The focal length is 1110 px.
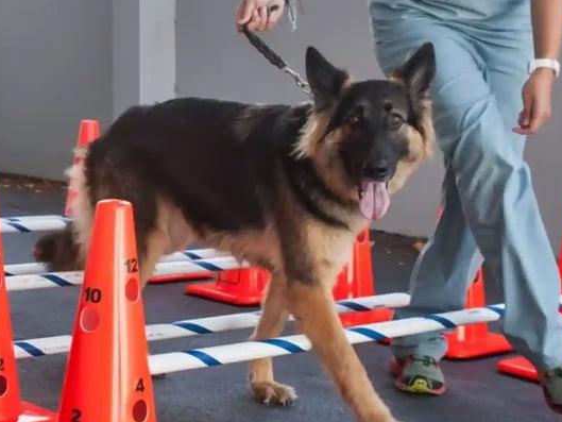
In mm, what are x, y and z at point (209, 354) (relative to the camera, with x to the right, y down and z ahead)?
(-179, 361, 2794)

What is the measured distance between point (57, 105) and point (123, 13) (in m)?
1.17

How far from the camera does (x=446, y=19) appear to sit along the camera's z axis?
3.17 metres

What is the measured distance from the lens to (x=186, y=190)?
3.26 meters

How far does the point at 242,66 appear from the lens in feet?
23.6

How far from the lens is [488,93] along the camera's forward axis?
311 cm

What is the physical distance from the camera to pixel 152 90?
787 centimetres

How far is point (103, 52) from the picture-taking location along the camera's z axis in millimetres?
8353

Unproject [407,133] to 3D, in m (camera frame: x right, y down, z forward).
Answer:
(0.34, -0.21, 2.96)

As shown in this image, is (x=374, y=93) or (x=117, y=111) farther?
(x=117, y=111)

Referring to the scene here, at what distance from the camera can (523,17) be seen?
325 cm

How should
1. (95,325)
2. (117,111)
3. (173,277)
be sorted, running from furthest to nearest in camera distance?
1. (117,111)
2. (173,277)
3. (95,325)

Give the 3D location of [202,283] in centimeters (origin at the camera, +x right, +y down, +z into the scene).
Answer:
(-36, 33, 511)

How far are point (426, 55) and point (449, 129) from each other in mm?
241

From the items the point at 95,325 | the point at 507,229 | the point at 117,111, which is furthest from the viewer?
the point at 117,111

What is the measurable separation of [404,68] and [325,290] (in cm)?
63

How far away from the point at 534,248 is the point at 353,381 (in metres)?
0.66

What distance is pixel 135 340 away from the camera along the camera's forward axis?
2.51m

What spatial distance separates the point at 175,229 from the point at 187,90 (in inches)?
176

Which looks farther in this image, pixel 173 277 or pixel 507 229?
pixel 173 277

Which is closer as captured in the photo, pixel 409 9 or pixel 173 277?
pixel 409 9

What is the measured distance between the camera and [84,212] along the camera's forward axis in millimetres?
3481

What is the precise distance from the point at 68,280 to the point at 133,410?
3.40 feet
